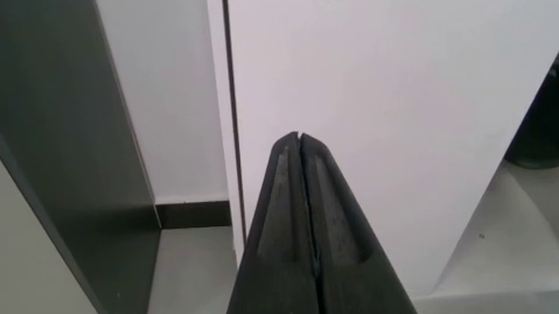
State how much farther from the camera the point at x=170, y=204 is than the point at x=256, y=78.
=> 0.477 metres
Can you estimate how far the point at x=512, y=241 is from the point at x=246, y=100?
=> 0.562 metres
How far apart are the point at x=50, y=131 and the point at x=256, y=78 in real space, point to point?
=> 0.255 metres
